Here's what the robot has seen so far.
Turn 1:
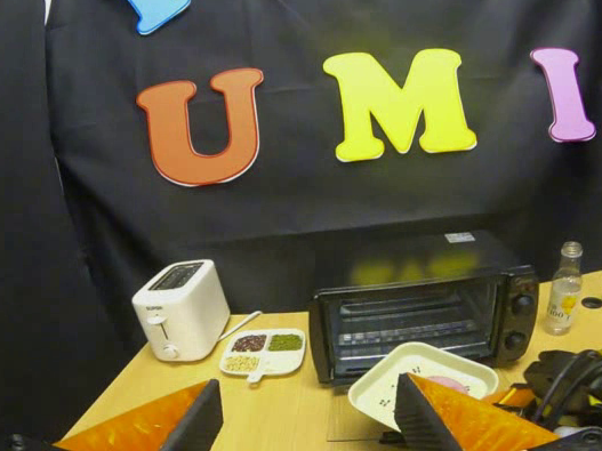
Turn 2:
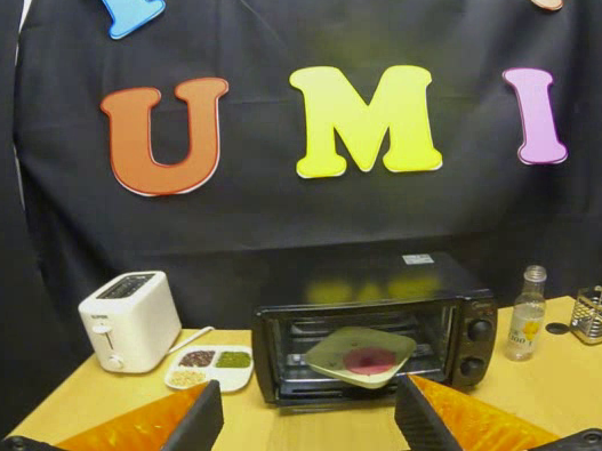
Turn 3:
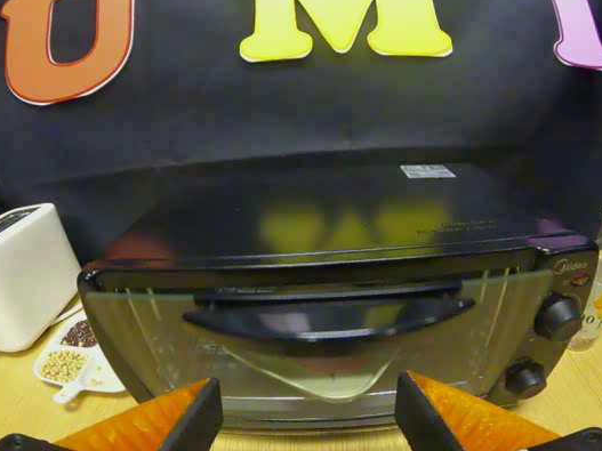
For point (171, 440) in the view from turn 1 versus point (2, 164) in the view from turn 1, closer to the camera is point (171, 440) in the view from turn 1.
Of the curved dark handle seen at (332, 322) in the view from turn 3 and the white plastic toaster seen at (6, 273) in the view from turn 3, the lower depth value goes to the curved dark handle.
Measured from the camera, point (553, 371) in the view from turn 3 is 27.6 cm away.
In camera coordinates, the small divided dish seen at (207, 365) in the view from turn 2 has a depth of 58.7 cm.
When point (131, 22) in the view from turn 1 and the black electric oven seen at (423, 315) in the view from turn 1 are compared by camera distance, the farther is point (131, 22) in the view from turn 1.
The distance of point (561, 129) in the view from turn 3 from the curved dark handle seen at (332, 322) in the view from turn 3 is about 63.0 cm.
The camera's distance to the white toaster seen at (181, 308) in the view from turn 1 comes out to 60.2 cm.
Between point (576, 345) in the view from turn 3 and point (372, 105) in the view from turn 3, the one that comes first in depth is point (576, 345) in the view from turn 3.
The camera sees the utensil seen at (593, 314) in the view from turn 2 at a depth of 49.1 cm.
